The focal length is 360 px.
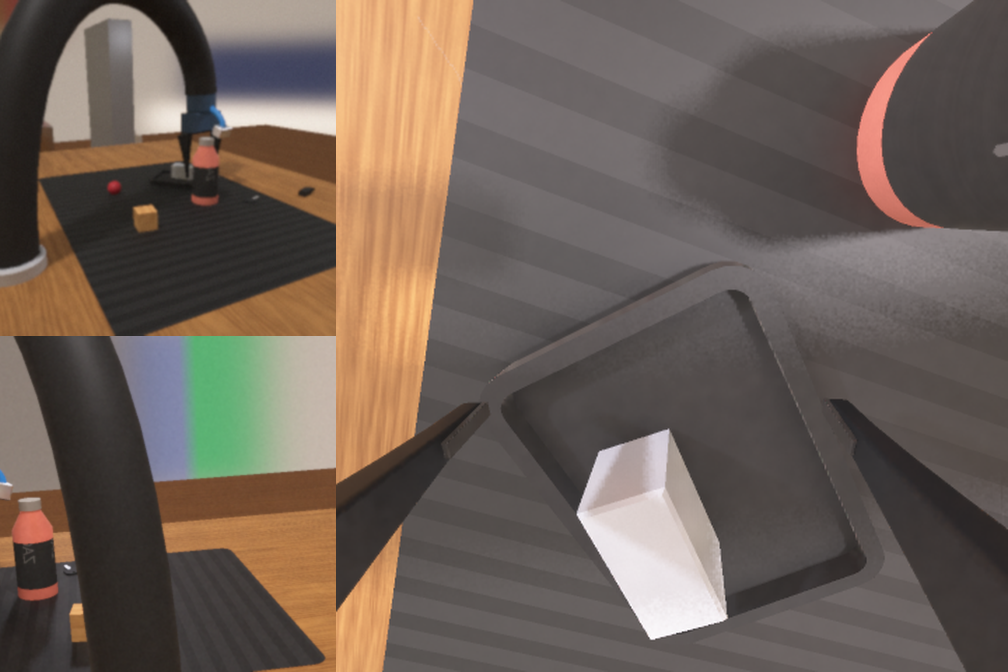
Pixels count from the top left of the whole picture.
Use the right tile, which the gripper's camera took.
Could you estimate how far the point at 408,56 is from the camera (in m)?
0.11

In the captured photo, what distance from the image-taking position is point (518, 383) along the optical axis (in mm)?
127

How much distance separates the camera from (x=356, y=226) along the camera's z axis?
12.4 cm

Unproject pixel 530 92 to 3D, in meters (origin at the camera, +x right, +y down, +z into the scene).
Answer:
(-0.042, -0.073, 0.109)

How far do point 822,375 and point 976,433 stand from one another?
7.2 cm

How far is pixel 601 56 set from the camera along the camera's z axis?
0.11 meters

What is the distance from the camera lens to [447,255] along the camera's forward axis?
0.413ft

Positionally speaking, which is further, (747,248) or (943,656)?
(943,656)

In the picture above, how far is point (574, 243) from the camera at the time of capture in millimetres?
123

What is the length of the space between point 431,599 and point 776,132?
9.98 inches

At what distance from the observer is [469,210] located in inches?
4.76

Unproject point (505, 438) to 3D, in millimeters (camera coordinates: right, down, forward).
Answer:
(-61, 37, 134)

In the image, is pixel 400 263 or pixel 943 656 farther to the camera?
pixel 943 656

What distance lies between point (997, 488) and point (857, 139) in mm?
159

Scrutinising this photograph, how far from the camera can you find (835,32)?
0.331ft

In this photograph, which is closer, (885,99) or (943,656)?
(885,99)

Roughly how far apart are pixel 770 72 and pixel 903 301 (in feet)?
0.29
